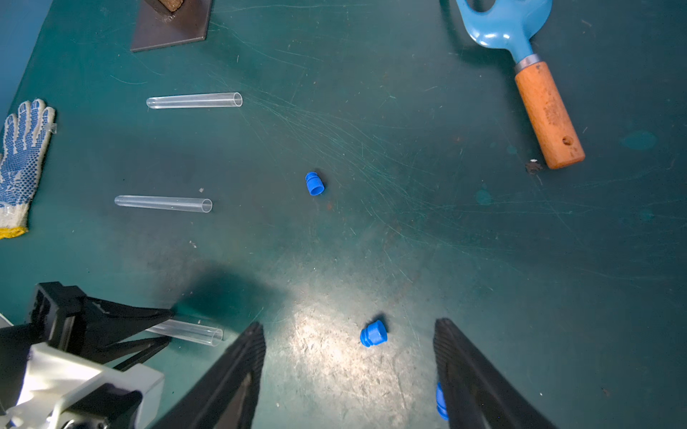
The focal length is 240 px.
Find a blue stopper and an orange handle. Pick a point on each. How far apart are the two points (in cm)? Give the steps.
Blue stopper: at (373, 335), depth ≈ 20.5 cm
Orange handle: at (554, 130), depth ≈ 18.7 cm
Gap in the image plane ≈ 21.1 cm
Depth gap = 20.5 - 18.7 = 1.8 cm
Straight-line distance = √(gap in the image plane² + depth gap²) = √(21.1² + 1.8²) = 21.2 cm
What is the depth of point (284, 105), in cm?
28.0
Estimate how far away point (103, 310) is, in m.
0.220
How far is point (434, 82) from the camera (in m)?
0.237
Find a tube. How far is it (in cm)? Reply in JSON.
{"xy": [165, 203], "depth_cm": 30.3}
